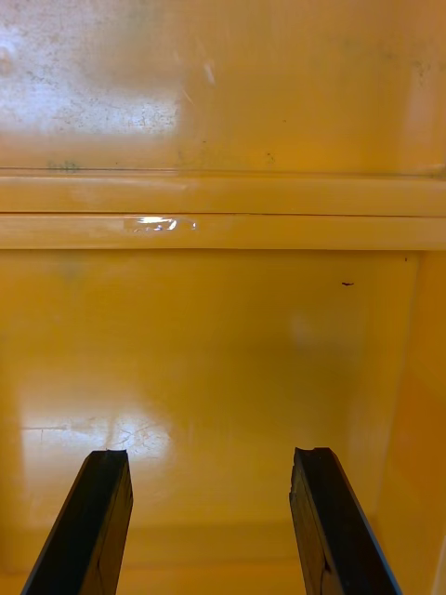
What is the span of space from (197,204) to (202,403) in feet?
0.48

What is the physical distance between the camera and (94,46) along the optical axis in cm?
19.3

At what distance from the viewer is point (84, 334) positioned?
235 mm

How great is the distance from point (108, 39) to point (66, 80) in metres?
0.03

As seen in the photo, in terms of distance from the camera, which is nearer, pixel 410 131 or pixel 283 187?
pixel 283 187

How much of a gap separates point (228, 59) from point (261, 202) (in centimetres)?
9.2

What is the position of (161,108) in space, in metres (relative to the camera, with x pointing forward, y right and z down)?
(0.203, -0.030, -0.101)

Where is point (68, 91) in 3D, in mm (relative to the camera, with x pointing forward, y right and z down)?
(198, -80, -108)

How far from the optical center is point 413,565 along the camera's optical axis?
10.44 inches

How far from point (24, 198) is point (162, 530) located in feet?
0.86

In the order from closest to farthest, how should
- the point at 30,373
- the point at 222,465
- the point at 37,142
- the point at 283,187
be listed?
the point at 283,187 < the point at 37,142 < the point at 30,373 < the point at 222,465

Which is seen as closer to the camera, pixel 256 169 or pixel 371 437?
pixel 256 169

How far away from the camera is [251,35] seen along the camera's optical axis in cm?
19.6

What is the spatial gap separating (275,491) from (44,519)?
0.18 metres

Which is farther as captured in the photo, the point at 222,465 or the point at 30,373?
the point at 222,465

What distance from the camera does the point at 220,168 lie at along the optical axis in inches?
8.43

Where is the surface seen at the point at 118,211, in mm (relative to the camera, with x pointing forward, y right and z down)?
(166, -44, -35)

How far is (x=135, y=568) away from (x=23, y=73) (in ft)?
1.17

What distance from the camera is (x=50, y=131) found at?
20.2 centimetres

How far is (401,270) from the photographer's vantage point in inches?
9.41

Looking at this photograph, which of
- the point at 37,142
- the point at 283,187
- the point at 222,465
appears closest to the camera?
the point at 283,187

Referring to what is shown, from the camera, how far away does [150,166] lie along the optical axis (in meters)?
0.21

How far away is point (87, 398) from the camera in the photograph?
247 mm
